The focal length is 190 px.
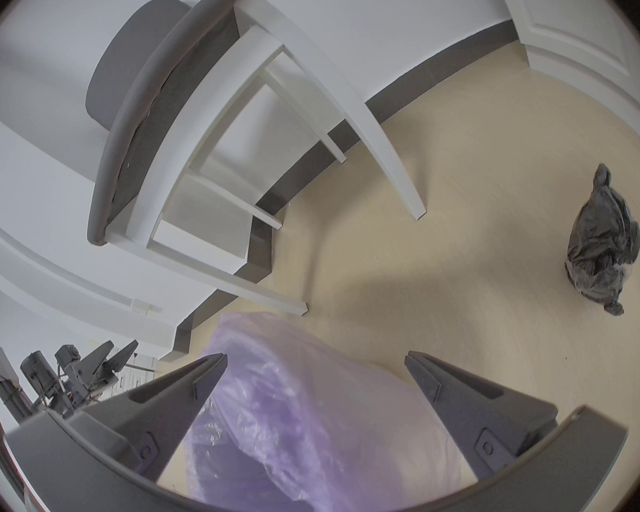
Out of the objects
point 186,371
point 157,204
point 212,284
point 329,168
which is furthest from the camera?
point 329,168

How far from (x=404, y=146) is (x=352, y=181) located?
17.6cm

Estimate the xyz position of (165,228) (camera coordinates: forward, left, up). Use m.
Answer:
(0.426, 0.412, 0.076)

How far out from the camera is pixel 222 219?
0.577m

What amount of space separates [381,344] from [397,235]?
0.210m

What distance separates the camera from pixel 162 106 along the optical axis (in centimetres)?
16.2

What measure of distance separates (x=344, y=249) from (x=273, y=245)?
12.89 inches

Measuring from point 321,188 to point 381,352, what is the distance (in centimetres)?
52.4

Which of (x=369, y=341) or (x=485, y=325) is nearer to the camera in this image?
(x=485, y=325)

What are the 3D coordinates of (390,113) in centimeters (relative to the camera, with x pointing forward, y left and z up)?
(53.7, -23.5, 47.0)

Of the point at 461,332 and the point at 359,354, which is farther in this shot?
the point at 359,354

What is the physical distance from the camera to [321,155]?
2.060 ft

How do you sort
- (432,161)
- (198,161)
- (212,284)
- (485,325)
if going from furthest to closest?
(198,161)
(432,161)
(212,284)
(485,325)

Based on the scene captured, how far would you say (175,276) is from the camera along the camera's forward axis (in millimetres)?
578

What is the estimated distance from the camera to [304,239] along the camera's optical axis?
1.903ft

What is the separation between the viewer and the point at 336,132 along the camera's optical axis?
0.571 m

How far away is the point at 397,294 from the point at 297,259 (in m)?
0.315

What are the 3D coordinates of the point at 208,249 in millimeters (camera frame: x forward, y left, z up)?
(513, 325, 19)

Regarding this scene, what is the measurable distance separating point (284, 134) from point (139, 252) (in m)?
0.531

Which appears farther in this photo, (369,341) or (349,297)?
(349,297)

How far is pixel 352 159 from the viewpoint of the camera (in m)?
0.587

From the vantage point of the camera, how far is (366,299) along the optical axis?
36.6cm

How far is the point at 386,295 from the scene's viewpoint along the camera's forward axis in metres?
0.340
